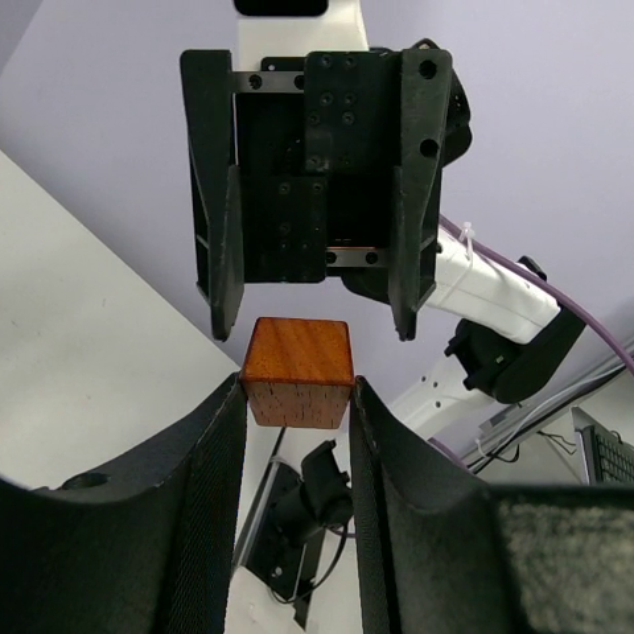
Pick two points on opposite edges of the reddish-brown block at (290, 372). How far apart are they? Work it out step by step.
Real span ≈ 2.9 cm
Endpoints: (242, 370), (353, 376)
Apparent span = √((353 - 242)² + (376 - 370)²) = 111 px
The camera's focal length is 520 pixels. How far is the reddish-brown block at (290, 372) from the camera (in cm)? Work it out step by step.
Distance = focal length · real span / apparent span = 520 · 2.9 / 111 = 13.6 cm
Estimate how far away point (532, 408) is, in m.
0.890
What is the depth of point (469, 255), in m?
0.410
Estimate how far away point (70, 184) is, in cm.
85.0
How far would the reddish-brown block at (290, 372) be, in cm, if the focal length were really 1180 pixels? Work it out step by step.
Distance = focal length · real span / apparent span = 1180 · 2.9 / 111 = 30.8 cm
